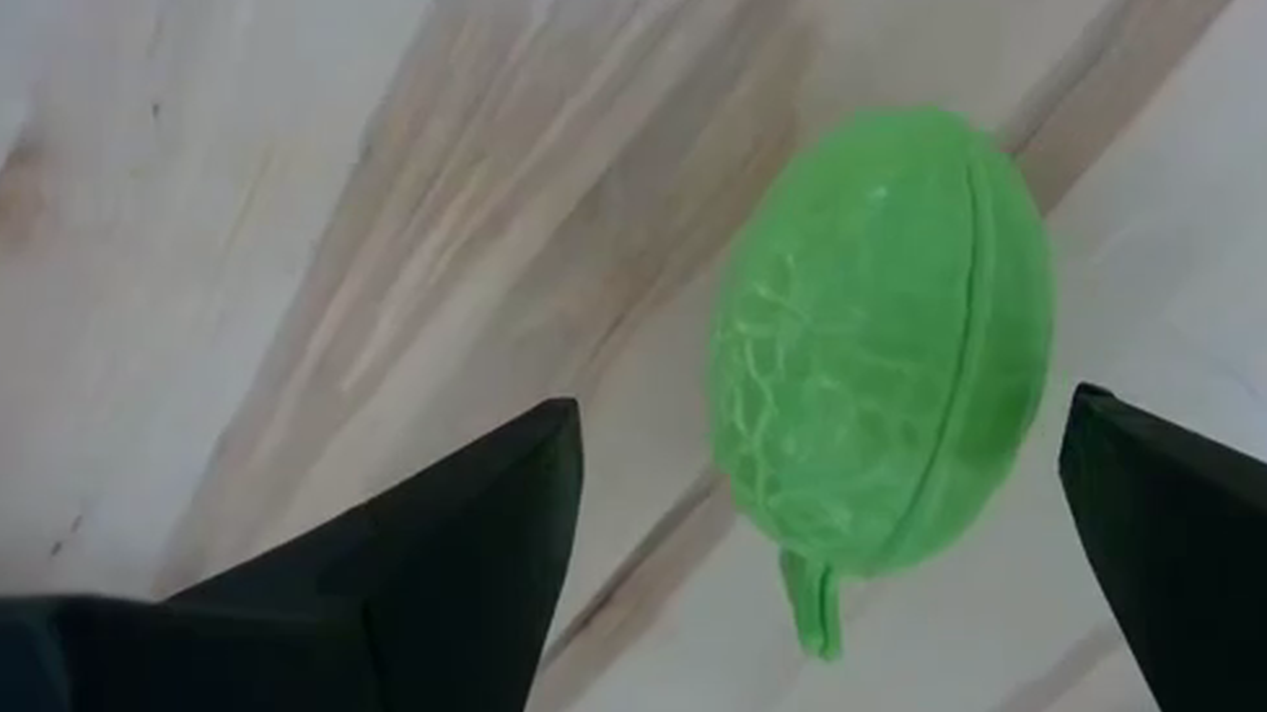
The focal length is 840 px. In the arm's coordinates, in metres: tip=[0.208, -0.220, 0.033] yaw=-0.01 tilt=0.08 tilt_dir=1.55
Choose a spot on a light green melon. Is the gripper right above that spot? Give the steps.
Light green melon: pixel (882, 345)
Spot straight below the gripper: (816, 431)
Offset right in the picture ~ 0.007 m
Offset up in the picture ~ 0.012 m
Picture right, in the arm's axes = (cos(yaw), sin(yaw)) = (cos(-0.01), sin(-0.01)) = (1.000, -0.010)
Picture up, in the arm's axes = (-sin(yaw), cos(yaw)) = (0.010, 1.000)
Move = offset right * picture right + offset up * picture up = 0.007 * (1.000, -0.010) + 0.012 * (0.010, 1.000) = (0.007, 0.012) m
Target = tip + move = (0.208, -0.220) + (0.007, 0.012) = (0.215, -0.208) m
Distance to move = sqrt(0.007**2 + 0.012**2) = 0.014 m
Lined up (within 0.02 m)? 0.014 < 0.02, so yes
